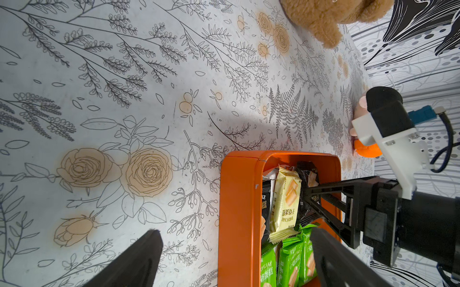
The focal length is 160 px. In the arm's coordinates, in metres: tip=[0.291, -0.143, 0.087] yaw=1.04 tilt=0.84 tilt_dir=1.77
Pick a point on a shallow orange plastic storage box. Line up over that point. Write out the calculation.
Shallow orange plastic storage box: pixel (245, 165)
Where the gripper would land: (180, 203)
Gap right in the image ≈ 0.046 m
Gap up in the image ≈ 0.034 m
Image right, in the arm's axes = (cos(yaw), sin(yaw)) = (cos(1.04), sin(1.04)) = (0.506, 0.862)
Image up, in the arm's axes = (-sin(yaw), cos(yaw)) = (-0.862, 0.506)
Move = gap right · image right + gap up · image up = 0.046 · (0.506, 0.862) + 0.034 · (-0.862, 0.506) = (-0.006, 0.057) m
New position = tip + move = (0.291, -0.143) + (-0.006, 0.057) = (0.285, -0.086) m
Length of the move = √((-0.006)² + 0.057²) = 0.057 m
Lined up to begin with (within 0.02 m)? 0.057 ≥ 0.02, so no
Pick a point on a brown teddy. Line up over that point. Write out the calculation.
Brown teddy: pixel (318, 15)
Where the gripper would land: (180, 203)
Gap right in the image ≈ 0.179 m
Gap up in the image ≈ 0.231 m
Image right, in the arm's axes = (cos(yaw), sin(yaw)) = (cos(1.04), sin(1.04)) = (0.506, 0.862)
Image up, in the arm's axes = (-sin(yaw), cos(yaw)) = (-0.862, 0.506)
Move = gap right · image right + gap up · image up = 0.179 · (0.506, 0.862) + 0.231 · (-0.862, 0.506) = (-0.109, 0.271) m
New position = tip + move = (0.291, -0.143) + (-0.109, 0.271) = (0.182, 0.128) m
Length of the move = √((-0.109)² + 0.271²) = 0.292 m
Lined up to begin with (within 0.02 m)? 0.292 ≥ 0.02, so no
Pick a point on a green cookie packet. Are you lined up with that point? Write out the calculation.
Green cookie packet: pixel (307, 272)
Where the gripper would land: (180, 203)
Gap right in the image ≈ 0.174 m
Gap up in the image ≈ -0.117 m
Image right, in the arm's axes = (cos(yaw), sin(yaw)) = (cos(1.04), sin(1.04)) = (0.506, 0.862)
Image up, in the arm's axes = (-sin(yaw), cos(yaw)) = (-0.862, 0.506)
Move = gap right · image right + gap up · image up = 0.174 · (0.506, 0.862) + (-0.117) · (-0.862, 0.506) = (0.189, 0.091) m
New position = tip + move = (0.291, -0.143) + (0.189, 0.091) = (0.480, -0.052) m
Length of the move = √(0.189² + 0.091²) = 0.210 m
Lined up (within 0.02 m)? 0.210 ≥ 0.02, so no
